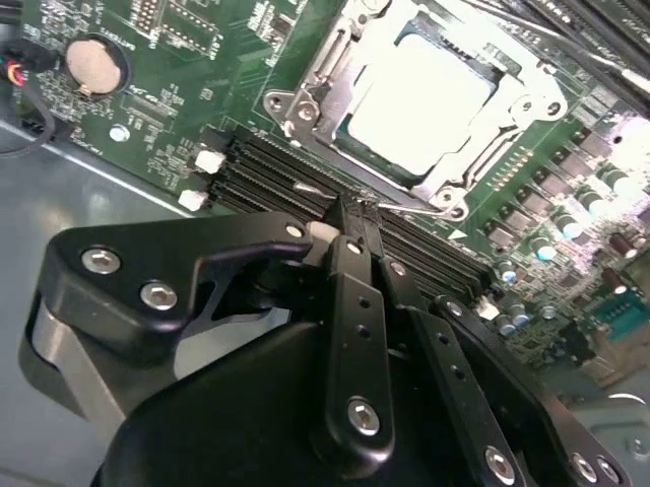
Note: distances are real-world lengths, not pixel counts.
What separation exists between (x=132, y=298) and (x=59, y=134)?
5.53 inches

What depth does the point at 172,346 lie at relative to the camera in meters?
0.070

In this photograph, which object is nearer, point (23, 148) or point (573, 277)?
point (23, 148)

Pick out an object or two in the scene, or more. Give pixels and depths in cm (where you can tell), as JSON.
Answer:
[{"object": "cpu cover", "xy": [512, 72], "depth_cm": 14.7}, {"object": "round coin battery", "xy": [93, 63], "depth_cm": 15.0}, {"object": "thin wire lever", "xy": [406, 208]}]

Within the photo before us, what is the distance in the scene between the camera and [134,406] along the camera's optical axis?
0.202 ft

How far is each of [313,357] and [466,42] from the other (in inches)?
4.92

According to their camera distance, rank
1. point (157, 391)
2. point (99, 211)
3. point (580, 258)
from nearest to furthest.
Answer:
point (157, 391)
point (99, 211)
point (580, 258)

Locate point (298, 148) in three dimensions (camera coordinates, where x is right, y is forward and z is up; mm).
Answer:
(-10, 170, 39)

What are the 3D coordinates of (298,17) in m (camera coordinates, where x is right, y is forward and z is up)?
(-0.009, 0.143, 0.080)

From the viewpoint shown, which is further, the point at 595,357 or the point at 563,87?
the point at 595,357

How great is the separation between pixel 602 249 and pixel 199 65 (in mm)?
198

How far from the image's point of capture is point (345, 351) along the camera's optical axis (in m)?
0.074

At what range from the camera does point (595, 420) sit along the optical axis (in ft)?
0.598

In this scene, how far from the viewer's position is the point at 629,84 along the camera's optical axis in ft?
0.482

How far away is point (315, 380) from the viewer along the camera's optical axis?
7.1 cm

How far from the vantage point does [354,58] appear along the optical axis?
0.471ft

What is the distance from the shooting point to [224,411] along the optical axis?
0.199ft

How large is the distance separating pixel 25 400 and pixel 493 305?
303 millimetres
